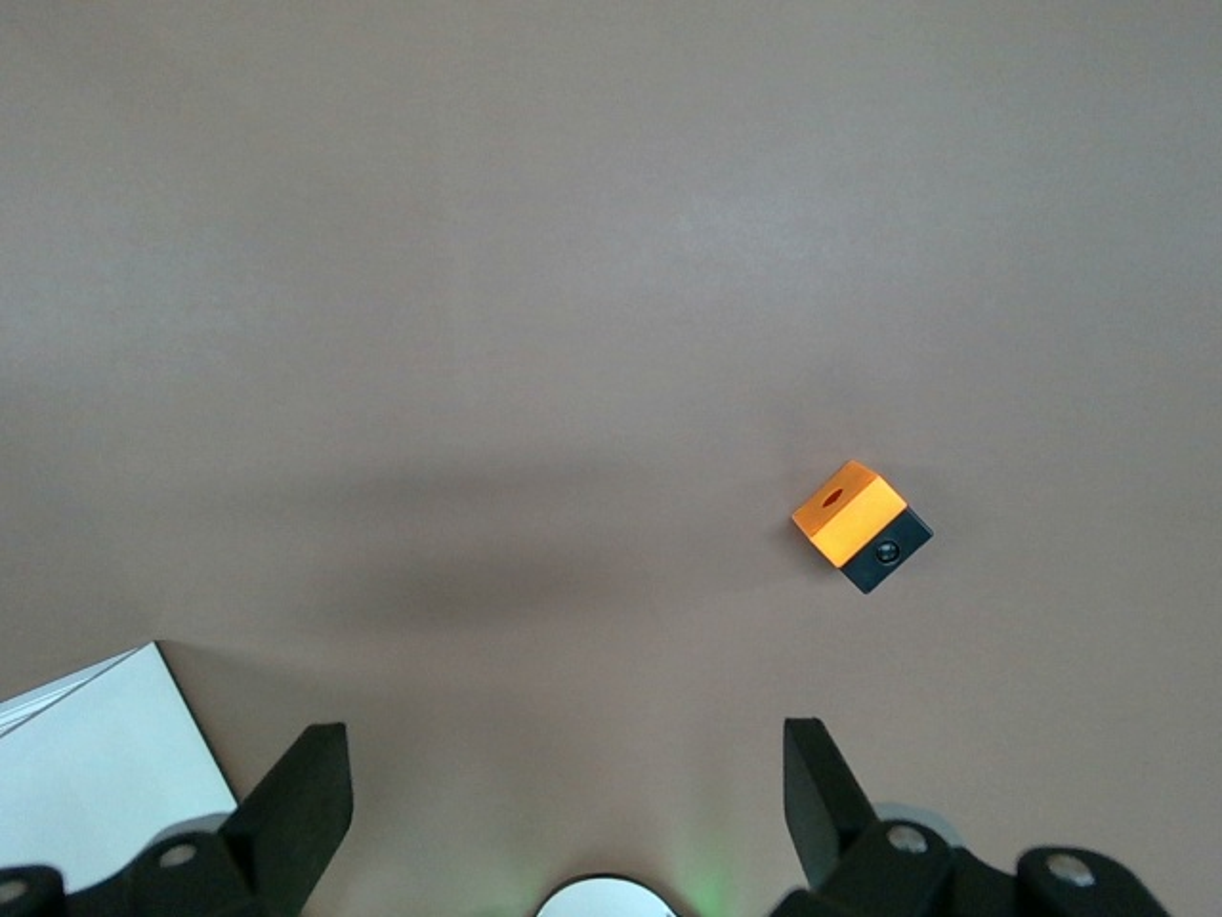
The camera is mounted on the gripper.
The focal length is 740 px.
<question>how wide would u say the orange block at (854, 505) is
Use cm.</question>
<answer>6.8</answer>
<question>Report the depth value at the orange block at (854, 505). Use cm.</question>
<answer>55.3</answer>
